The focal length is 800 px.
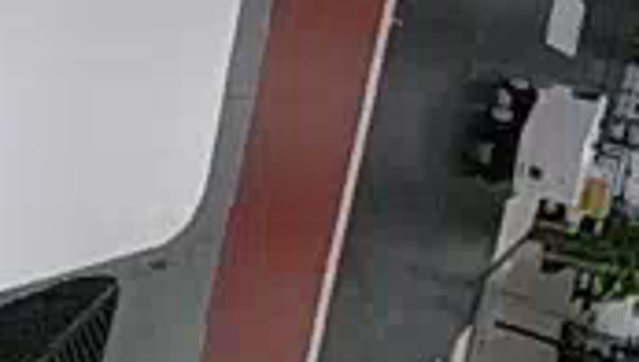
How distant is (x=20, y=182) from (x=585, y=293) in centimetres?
954.1

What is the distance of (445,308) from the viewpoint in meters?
5.185

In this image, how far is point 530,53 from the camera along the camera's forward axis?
18.950 feet

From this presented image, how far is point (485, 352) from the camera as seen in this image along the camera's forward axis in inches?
265.38

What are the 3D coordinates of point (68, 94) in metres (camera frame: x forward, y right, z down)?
(0.396, -0.118, -0.042)

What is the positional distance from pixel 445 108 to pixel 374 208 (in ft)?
2.814

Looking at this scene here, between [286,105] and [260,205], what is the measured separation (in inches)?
12.17

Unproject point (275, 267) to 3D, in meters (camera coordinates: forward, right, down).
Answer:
(2.699, -0.135, 0.279)

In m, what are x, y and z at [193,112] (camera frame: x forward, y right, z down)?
(0.494, -0.074, -0.042)

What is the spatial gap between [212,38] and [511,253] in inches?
271.07

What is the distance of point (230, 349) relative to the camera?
8.408ft

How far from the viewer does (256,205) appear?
2442 millimetres

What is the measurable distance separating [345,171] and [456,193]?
1847 millimetres

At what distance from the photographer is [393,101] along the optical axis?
3.307 metres

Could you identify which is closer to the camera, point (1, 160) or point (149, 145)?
point (1, 160)

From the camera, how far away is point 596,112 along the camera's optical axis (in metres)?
4.659

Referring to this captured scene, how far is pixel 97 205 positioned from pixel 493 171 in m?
4.843

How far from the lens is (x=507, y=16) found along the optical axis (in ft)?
15.794

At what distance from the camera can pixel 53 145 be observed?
396 millimetres
